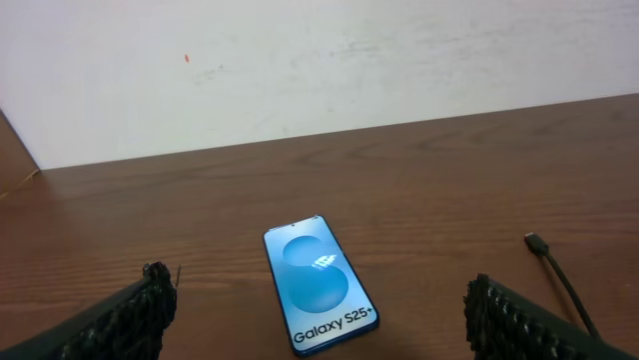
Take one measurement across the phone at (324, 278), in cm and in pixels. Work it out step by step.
True size: about 7.3 cm
Opposite edges: (279, 296), (352, 267)
Size in pixels = sqrt((352 - 279)^2 + (296 - 267)^2) = 79 px
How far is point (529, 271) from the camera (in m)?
0.292
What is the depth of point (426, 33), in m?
0.540
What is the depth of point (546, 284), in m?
0.279
